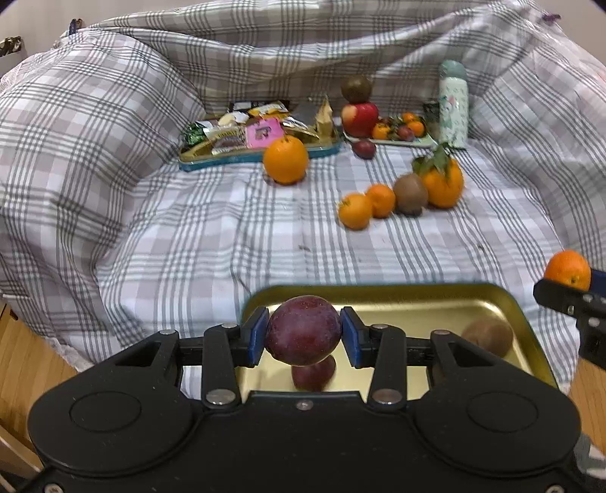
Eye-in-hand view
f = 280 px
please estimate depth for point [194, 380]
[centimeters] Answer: 26.0 cm
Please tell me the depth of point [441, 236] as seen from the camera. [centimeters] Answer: 34.0 cm
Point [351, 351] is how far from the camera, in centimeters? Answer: 10.6 cm
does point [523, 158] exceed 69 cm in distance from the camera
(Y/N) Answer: N
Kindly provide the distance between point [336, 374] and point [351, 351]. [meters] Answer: 0.157 m
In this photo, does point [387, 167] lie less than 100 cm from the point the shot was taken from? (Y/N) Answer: Y
